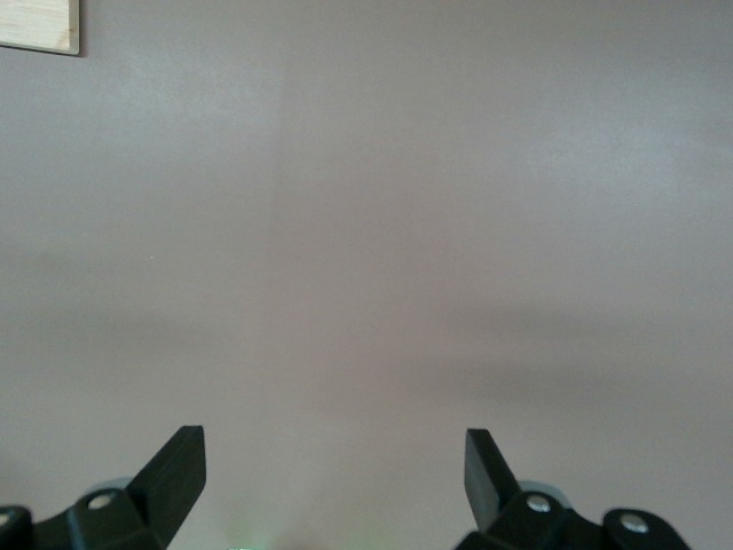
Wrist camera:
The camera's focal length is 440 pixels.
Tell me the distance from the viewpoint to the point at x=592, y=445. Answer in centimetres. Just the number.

59.1

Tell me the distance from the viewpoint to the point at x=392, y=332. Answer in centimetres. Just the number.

56.2

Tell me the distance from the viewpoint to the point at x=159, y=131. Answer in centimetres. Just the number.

51.4

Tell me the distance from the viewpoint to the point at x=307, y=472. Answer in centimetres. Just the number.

60.3

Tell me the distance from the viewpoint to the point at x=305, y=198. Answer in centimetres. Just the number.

52.9

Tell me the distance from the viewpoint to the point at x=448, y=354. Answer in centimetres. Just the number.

56.7

